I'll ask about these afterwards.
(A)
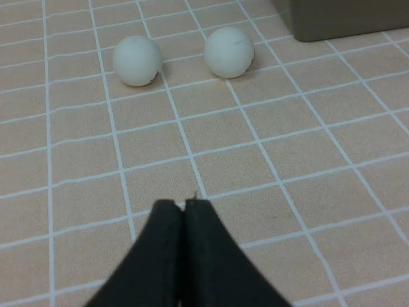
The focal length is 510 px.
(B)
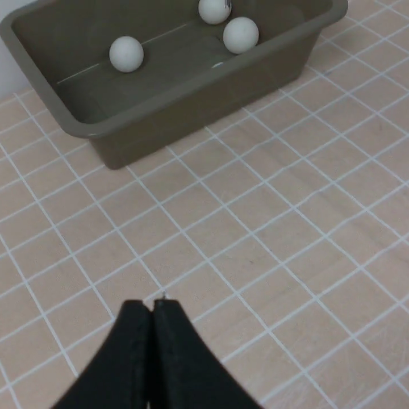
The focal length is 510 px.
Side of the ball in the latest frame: left.
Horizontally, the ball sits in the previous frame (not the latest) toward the left.
